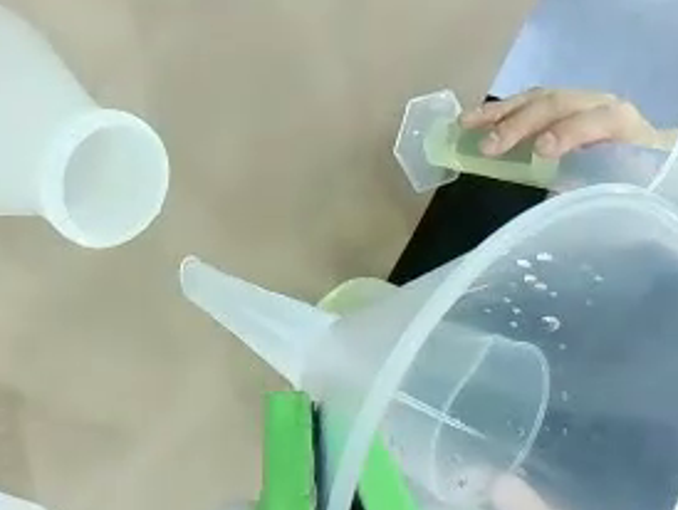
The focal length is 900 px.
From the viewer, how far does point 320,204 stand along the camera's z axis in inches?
23.48

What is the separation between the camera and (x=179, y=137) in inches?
19.95

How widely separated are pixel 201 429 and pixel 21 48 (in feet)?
0.98

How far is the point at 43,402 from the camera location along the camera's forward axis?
0.50 metres

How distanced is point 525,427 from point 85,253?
0.35 metres

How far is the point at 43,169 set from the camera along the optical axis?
0.925 ft

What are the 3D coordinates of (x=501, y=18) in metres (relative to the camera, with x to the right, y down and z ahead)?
(0.126, -0.181, 0.668)

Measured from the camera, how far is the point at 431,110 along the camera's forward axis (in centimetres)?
56.7

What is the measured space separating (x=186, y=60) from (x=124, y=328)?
0.16m

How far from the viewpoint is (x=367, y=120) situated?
604 mm

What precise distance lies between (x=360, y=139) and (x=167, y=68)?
163 mm

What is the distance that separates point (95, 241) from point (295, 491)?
0.645ft

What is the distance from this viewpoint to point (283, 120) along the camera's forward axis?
0.56 meters

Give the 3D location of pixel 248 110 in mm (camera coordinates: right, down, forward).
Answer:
(-54, -88, 536)

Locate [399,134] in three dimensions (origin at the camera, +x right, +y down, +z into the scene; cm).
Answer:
(4.3, -8.3, 61.9)

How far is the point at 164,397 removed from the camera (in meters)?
0.56

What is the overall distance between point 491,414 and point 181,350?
1.225 ft

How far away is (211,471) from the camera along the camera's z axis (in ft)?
1.97
